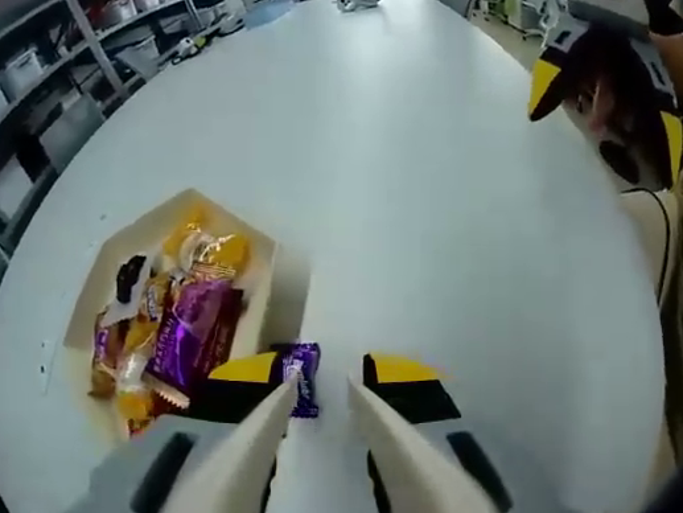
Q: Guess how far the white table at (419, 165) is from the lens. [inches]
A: 8.1 in
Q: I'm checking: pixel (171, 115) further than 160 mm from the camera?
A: Yes
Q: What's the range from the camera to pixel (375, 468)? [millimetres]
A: 70 mm
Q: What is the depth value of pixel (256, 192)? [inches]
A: 8.9 in
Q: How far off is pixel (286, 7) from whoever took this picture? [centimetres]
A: 88.2 cm
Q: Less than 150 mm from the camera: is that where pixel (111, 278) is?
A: No
